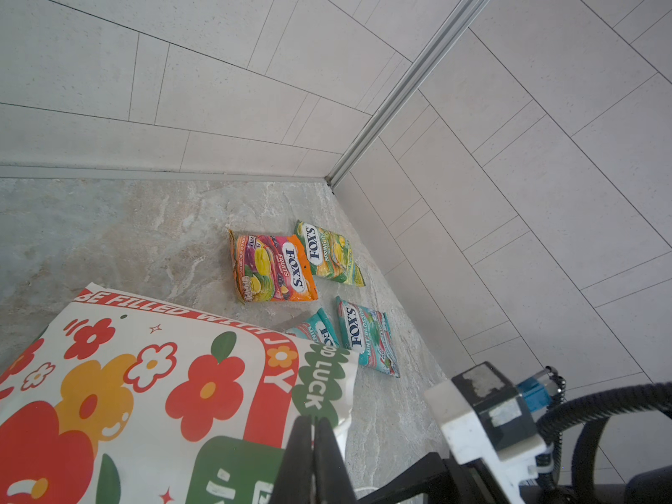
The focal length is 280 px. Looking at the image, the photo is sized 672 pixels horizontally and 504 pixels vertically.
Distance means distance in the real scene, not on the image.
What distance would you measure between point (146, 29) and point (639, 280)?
84.6cm

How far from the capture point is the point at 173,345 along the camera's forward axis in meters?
0.169

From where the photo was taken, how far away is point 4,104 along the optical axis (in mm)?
309

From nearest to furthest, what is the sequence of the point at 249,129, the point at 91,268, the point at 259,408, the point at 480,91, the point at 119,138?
the point at 259,408 < the point at 91,268 < the point at 119,138 < the point at 249,129 < the point at 480,91

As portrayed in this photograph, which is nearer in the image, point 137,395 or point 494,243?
point 137,395

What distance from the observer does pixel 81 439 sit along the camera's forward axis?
0.137 metres

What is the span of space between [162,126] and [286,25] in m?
0.246

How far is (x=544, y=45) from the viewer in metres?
0.589

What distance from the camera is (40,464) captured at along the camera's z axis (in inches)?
5.12

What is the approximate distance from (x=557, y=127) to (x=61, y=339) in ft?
2.579

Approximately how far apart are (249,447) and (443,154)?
2.373ft

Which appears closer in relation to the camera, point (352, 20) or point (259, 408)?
point (259, 408)

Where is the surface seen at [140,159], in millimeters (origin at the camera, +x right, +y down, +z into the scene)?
(-344, -150, 469)

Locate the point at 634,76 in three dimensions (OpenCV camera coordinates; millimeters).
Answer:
(477, -263, 529)

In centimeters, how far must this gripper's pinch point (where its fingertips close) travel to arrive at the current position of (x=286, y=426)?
5.5

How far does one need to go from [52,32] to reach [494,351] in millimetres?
915

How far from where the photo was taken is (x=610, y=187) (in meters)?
0.557

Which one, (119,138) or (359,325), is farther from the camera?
(359,325)

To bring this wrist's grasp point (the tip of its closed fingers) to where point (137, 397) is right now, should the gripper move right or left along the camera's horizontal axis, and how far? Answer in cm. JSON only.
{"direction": "left", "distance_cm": 10.4}

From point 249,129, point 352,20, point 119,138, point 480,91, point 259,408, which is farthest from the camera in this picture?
point 480,91

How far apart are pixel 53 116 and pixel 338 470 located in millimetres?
518

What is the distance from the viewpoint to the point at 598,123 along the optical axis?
0.558 meters

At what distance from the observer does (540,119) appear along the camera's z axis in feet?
1.978

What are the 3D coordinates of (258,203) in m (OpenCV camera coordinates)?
(-0.176, -0.097, 0.611)

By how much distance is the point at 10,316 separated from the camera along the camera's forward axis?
0.264 metres

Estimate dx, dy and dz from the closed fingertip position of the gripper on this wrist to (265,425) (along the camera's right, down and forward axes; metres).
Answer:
(-0.026, 0.026, 0.044)

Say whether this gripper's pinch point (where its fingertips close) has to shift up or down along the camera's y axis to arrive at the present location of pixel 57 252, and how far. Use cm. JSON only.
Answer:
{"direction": "up", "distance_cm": 5.6}
